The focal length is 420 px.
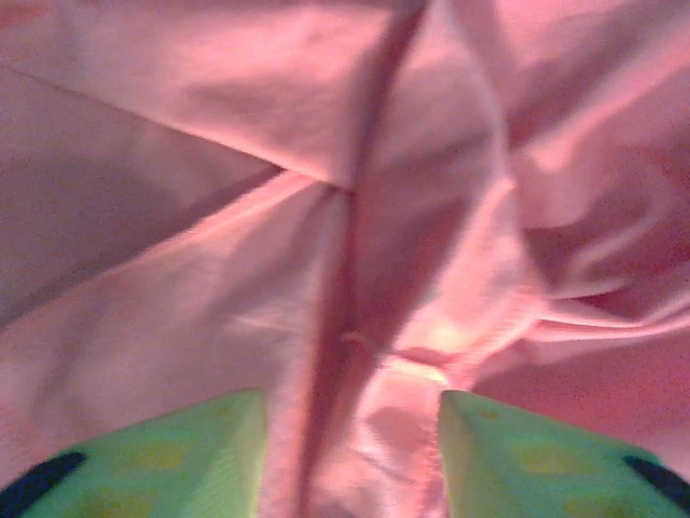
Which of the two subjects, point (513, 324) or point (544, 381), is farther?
point (544, 381)

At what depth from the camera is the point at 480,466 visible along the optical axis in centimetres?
6.6

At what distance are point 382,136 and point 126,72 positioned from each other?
10.3 cm

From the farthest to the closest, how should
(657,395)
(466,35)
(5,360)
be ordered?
(657,395) > (466,35) > (5,360)

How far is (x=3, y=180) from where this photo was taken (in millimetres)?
155

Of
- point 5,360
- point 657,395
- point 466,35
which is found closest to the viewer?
point 5,360

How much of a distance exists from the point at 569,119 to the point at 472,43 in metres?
0.059

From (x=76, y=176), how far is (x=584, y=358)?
233mm

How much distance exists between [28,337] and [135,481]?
0.439 feet

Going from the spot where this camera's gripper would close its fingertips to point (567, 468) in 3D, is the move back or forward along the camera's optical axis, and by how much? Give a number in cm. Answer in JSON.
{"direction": "back", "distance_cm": 2.8}

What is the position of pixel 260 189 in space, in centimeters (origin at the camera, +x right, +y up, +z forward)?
(-3.4, 2.8, 17.1)

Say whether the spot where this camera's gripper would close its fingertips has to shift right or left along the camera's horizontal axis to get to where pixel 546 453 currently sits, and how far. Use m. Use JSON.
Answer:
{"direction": "right", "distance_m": 0.033}

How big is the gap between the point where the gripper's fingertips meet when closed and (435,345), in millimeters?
69

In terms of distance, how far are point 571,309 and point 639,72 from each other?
0.387ft

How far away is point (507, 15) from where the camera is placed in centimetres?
18.2

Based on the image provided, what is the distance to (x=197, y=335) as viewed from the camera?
0.168m

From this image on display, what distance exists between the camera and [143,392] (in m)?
0.165

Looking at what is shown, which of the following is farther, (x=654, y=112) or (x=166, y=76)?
(x=654, y=112)

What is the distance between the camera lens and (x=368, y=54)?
16.9 centimetres

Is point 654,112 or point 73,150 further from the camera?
point 654,112

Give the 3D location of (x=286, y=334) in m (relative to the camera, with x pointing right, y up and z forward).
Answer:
(-0.024, -0.031, 0.174)

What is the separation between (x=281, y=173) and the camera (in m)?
0.173

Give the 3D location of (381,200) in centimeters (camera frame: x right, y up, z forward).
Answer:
(1.5, 2.4, 17.3)

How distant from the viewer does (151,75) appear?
16.3 centimetres

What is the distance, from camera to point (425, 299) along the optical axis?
0.482 ft

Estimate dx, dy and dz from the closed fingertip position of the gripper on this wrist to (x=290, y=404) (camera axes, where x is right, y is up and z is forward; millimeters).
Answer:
(-24, -26, 82)

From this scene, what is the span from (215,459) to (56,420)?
13.6 cm
